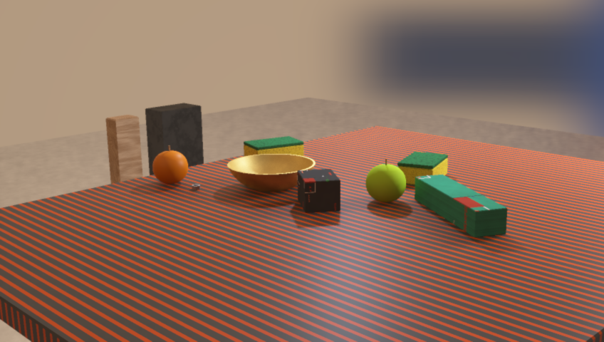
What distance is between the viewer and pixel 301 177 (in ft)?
3.62

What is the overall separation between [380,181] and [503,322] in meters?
0.41

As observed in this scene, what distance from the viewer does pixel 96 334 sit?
0.72m

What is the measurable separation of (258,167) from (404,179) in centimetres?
28.0

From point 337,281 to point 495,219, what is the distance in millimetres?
262

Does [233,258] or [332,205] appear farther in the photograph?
[332,205]

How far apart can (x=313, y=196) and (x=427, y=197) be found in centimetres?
17.2

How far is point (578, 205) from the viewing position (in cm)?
110.6

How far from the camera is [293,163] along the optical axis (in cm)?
127.8

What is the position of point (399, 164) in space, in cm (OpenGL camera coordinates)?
(16.2, 1.0, -123.4)

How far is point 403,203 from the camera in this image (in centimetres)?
112.9

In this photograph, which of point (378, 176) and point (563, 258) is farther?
point (378, 176)

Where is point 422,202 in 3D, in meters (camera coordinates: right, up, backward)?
(0.183, -0.048, -1.120)

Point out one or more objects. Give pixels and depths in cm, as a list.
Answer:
- bowl (269, 167): 128.4 cm

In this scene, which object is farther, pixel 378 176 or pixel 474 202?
pixel 378 176

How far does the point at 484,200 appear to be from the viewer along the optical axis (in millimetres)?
1009

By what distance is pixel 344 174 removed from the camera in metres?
1.31

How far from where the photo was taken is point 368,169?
4.399 ft
